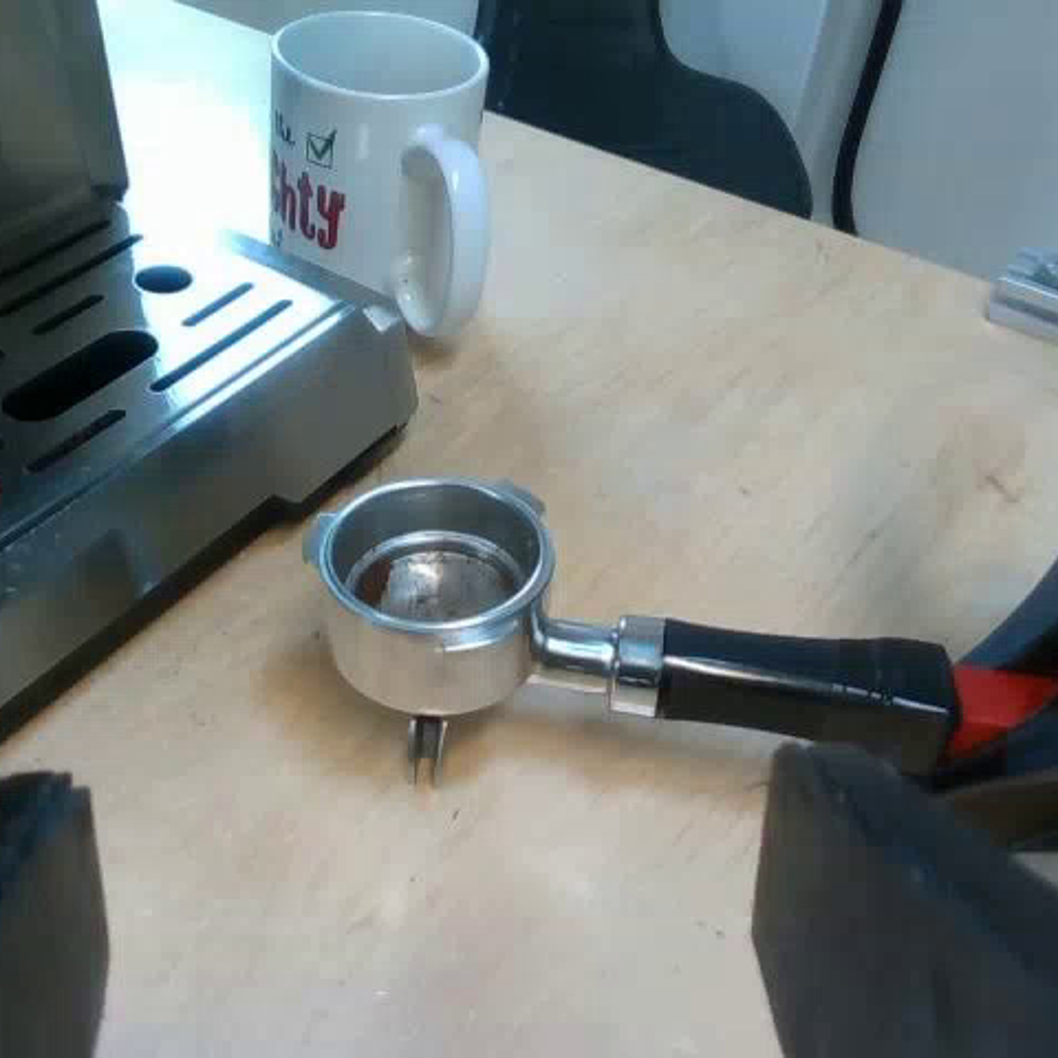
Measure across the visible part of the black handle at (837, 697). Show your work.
Physical span ≈ 6.8 cm
Edges: (662, 677), (958, 712)
Span in pixels = √((958 − 662)² + (712 − 677)²) = 298 px
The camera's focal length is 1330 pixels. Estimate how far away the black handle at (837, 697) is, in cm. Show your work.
Depth = focal length × physical span ÷ span in pixels = 1330 × 6.8 ÷ 298 = 30.3 cm
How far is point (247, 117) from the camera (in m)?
0.664
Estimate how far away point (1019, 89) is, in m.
1.244
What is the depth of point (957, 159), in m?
1.325
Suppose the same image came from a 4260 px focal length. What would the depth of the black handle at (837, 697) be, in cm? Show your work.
Depth = focal length × physical span ÷ span in pixels = 4260 × 6.8 ÷ 298 = 97.2 cm
